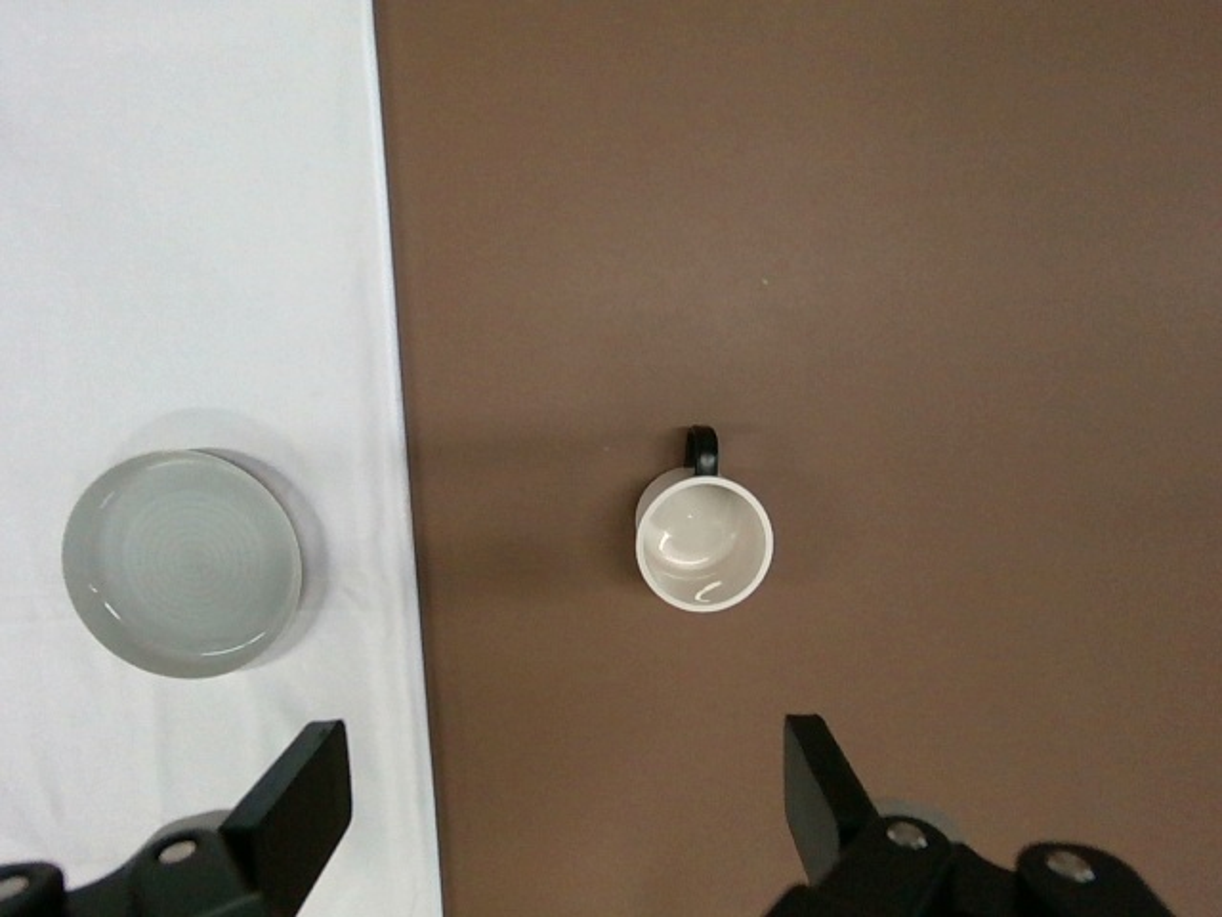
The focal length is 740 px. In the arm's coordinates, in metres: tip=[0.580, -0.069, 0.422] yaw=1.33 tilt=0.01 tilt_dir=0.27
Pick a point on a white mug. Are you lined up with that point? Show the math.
White mug: at (701, 526)
Where the gripper would land: (593, 470)
Gap right in the image ~ 0.084 m
Gap up in the image ~ -0.045 m
Image right, in the arm's axes = (cos(yaw), sin(yaw)) = (cos(1.33), sin(1.33)) = (0.238, 0.971)
Image up, in the arm's axes = (-sin(yaw), cos(yaw)) = (-0.971, 0.238)
Move = gap right * image right + gap up * image up = 0.084 * (0.238, 0.971) + (-0.045) * (-0.971, 0.238) = (0.064, 0.071) m
New position = tip + move = (0.580, -0.069) + (0.064, 0.071) = (0.644, 0.002) m
Distance to move = sqrt(0.064**2 + 0.071**2) = 0.096 m
Lined up (within 0.02 m)? 0.096 >= 0.02, so no
